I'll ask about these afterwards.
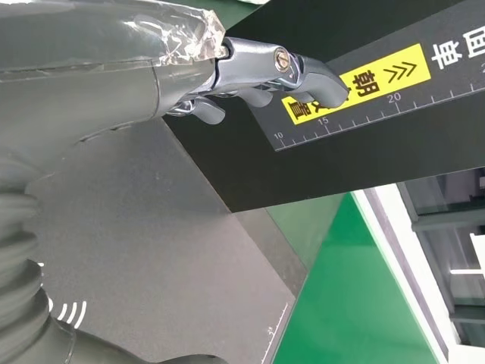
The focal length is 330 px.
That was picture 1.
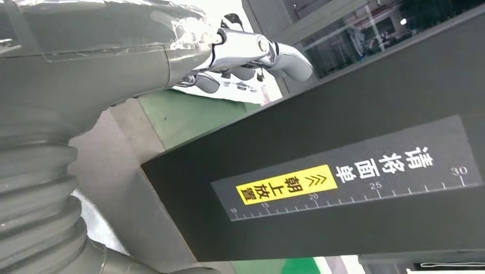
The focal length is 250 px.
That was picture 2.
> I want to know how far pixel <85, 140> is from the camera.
~251mm
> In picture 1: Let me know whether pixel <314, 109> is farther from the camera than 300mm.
no
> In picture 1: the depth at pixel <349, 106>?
~206mm
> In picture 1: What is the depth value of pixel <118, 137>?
~259mm
